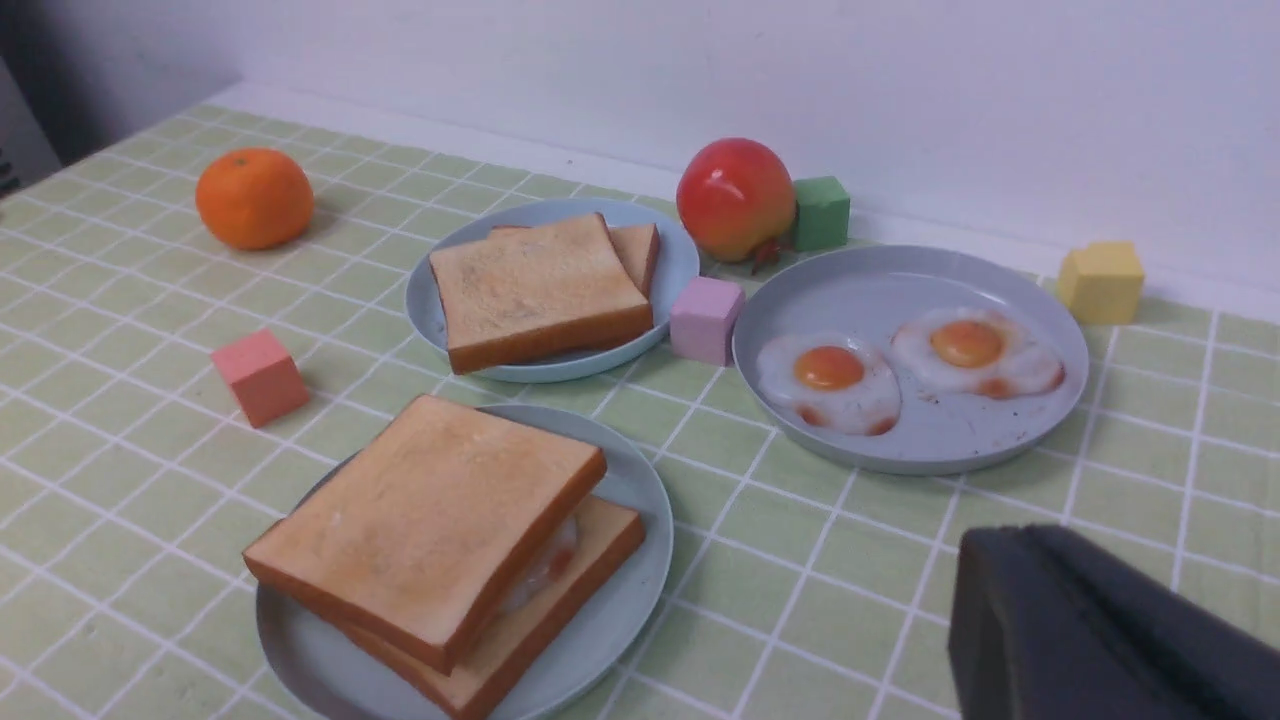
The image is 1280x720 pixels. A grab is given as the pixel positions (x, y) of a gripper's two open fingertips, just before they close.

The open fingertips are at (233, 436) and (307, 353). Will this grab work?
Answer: Yes

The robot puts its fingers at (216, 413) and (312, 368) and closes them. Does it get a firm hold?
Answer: Yes

